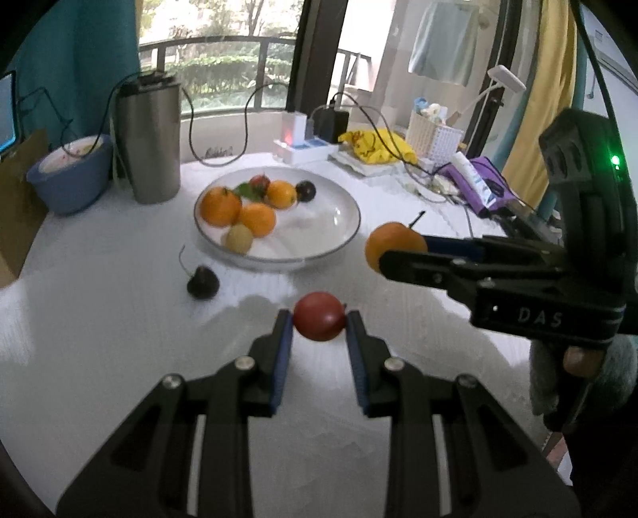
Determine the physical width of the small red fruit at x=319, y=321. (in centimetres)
2.6cm
